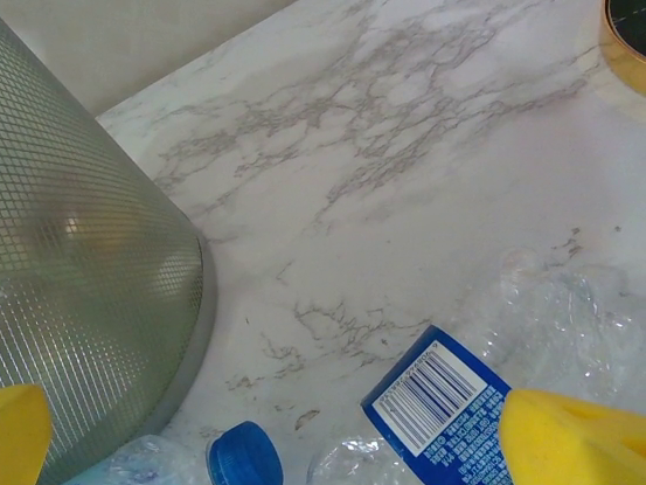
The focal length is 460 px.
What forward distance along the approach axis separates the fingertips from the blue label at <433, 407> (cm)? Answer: 4.4cm
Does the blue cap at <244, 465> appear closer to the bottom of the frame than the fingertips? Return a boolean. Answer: true
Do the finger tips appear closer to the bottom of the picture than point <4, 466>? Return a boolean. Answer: false
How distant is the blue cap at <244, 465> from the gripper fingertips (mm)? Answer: 108mm
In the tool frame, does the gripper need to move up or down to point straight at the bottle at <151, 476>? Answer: down
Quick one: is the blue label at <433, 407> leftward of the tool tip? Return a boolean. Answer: false
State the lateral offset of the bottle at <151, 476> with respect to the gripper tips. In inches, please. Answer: 2.1in to the left
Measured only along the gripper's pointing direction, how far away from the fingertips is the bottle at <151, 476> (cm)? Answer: 6.5cm
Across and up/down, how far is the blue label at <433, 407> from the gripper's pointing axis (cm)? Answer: 5.2cm to the right, 4.3cm down
